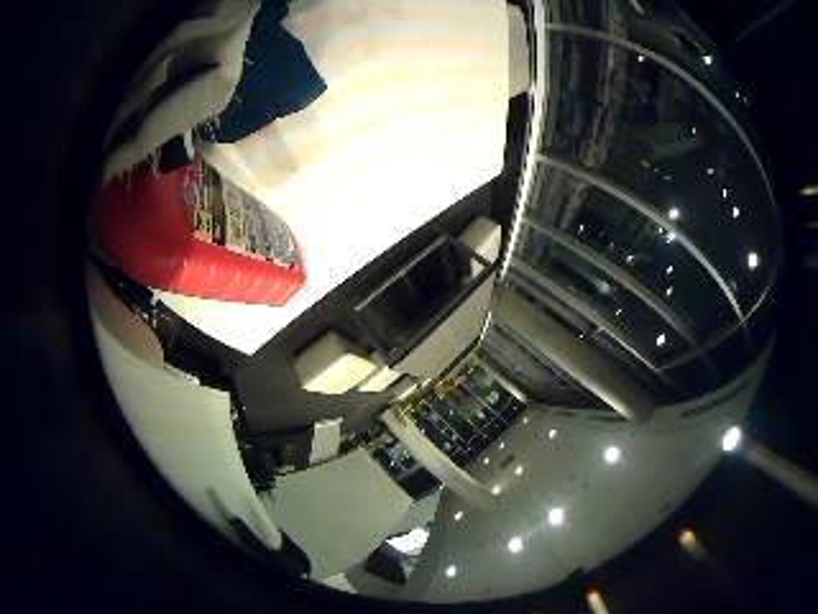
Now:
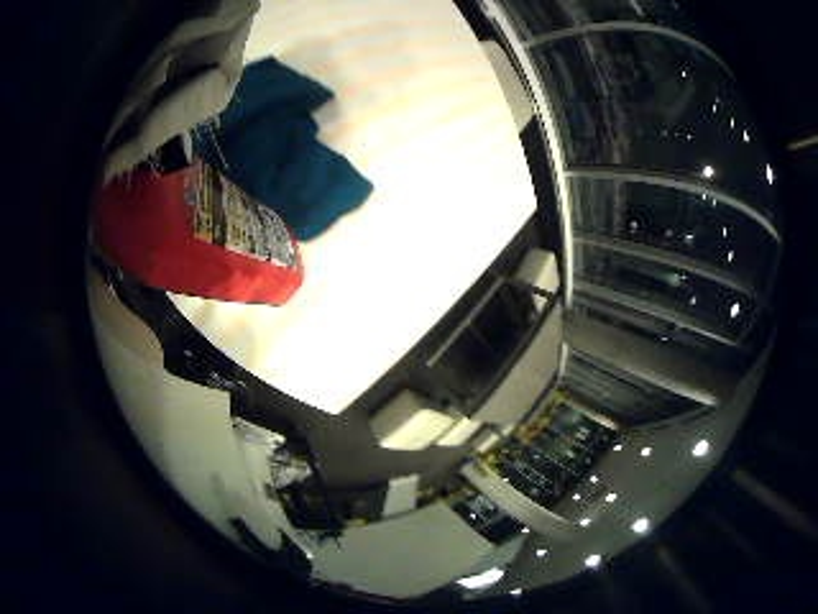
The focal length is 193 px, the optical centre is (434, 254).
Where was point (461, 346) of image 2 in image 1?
[391, 295]
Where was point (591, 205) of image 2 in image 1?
[550, 194]
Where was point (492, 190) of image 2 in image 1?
[461, 137]
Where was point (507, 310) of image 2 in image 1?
[443, 269]
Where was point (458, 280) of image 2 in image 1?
[399, 223]
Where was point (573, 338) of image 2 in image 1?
[499, 309]
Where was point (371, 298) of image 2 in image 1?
[294, 223]
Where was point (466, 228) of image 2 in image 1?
[421, 168]
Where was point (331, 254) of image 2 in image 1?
[253, 161]
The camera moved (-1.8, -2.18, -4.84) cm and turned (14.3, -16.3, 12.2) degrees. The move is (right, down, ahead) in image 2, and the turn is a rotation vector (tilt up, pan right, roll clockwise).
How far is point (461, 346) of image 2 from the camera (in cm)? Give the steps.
Same point in image 1: (391, 295)
Lens distortion: small
With the camera's turn undone = (391, 295) rotated by (-14.3, 16.3, -12.2) degrees = (461, 351)
Shift in y = 351 - 346 = 5 px, too small to triangulate
Depth ≈ 167.2 cm
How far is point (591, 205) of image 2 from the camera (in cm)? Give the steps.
Same point in image 1: (550, 194)
Lens distortion: too large to triangulate
Depth ≈ 244.2 cm
